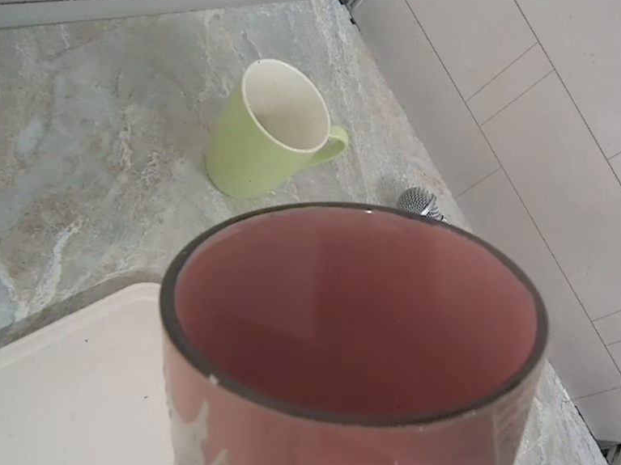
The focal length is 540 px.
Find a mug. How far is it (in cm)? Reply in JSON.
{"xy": [304, 141], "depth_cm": 47.2}
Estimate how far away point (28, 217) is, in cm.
38.5
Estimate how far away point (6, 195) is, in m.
0.382
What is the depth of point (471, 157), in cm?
75.7
